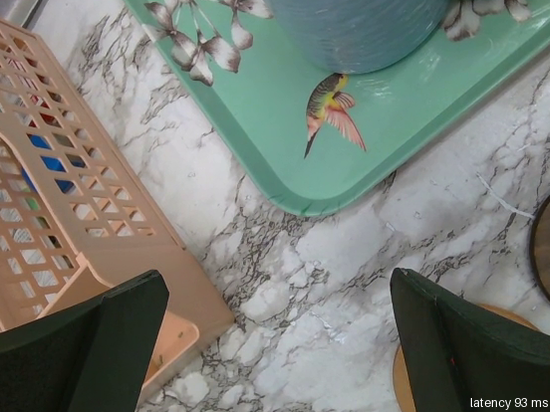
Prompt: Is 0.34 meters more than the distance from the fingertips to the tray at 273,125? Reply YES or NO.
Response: YES

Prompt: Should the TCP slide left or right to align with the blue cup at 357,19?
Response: right

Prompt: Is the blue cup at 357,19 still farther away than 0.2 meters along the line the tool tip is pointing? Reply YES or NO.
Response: NO

